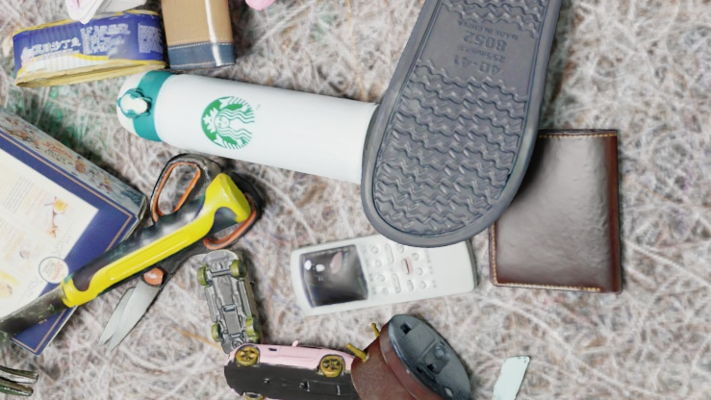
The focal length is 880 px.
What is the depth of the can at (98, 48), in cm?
79.1
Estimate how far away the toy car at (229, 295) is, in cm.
76.2
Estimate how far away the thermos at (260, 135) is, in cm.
73.2
